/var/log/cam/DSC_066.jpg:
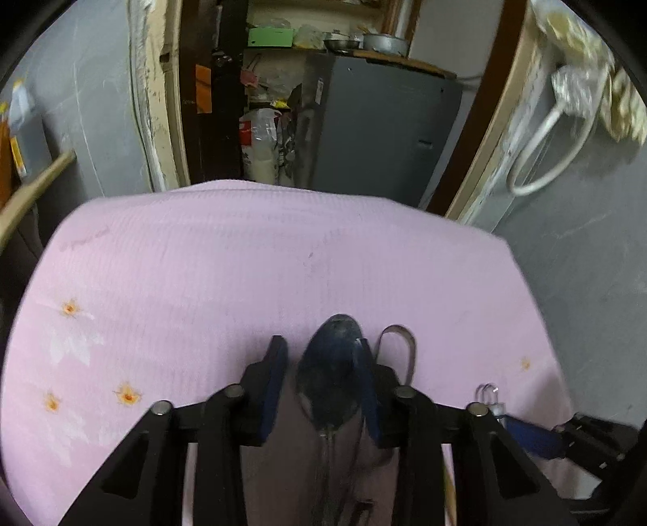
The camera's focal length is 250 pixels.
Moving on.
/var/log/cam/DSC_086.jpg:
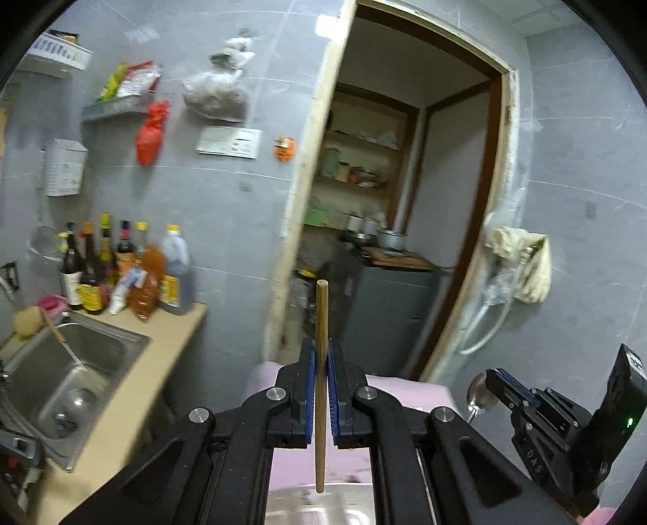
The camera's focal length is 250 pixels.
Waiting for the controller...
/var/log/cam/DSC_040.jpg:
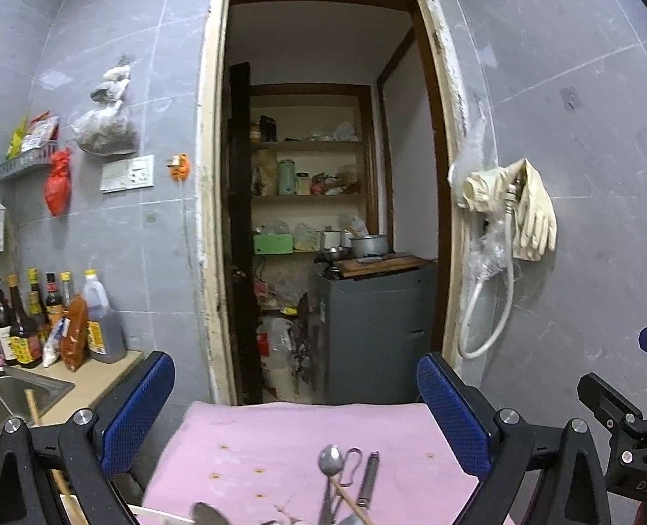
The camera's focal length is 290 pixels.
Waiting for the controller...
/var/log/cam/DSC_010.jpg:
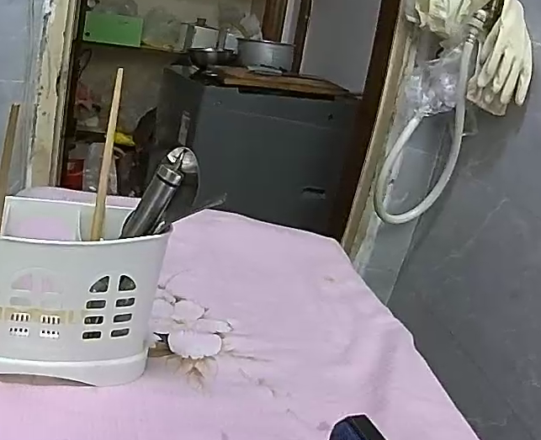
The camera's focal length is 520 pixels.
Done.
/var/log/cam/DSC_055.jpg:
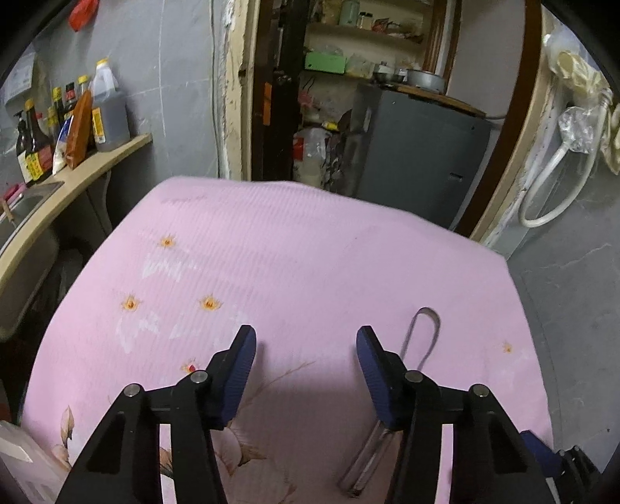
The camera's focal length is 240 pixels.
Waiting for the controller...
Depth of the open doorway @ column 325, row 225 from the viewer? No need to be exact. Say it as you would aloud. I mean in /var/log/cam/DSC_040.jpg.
eighty-three inches
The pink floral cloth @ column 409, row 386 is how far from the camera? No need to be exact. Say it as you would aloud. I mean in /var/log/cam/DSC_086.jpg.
twenty-three inches
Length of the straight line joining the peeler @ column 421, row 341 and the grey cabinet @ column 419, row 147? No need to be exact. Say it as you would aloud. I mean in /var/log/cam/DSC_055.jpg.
thirty-two inches
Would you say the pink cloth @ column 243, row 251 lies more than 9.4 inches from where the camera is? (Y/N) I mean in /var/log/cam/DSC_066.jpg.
N
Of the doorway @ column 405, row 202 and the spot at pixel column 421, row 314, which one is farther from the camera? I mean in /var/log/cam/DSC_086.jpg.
the doorway @ column 405, row 202
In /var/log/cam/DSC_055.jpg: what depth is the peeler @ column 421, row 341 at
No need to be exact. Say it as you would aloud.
six inches
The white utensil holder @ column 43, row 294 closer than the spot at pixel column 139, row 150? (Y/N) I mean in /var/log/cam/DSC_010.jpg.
Y
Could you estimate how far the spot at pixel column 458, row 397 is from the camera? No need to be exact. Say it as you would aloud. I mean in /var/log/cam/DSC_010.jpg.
thirty-eight inches
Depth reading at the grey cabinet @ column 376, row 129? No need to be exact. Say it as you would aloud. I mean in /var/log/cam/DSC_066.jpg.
twenty-eight inches
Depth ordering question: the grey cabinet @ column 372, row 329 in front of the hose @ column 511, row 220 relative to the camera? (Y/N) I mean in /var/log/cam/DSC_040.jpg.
N
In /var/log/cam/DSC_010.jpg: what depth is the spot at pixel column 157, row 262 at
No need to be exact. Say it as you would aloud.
fifteen inches
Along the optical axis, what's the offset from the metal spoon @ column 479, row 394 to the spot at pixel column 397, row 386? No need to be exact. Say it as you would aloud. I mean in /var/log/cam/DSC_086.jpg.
sixteen inches
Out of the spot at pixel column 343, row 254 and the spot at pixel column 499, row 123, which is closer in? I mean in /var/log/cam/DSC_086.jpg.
the spot at pixel column 499, row 123
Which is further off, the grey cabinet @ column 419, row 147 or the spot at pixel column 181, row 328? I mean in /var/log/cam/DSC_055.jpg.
the grey cabinet @ column 419, row 147
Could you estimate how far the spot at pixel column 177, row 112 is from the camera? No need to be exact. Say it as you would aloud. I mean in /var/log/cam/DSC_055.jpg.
sixteen inches
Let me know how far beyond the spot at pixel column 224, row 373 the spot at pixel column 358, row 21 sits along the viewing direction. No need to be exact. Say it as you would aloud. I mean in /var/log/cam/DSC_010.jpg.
forty-six inches
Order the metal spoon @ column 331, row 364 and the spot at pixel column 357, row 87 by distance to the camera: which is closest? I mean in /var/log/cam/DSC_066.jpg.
the metal spoon @ column 331, row 364
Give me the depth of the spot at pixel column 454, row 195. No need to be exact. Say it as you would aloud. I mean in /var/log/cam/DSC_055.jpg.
thirty-three inches
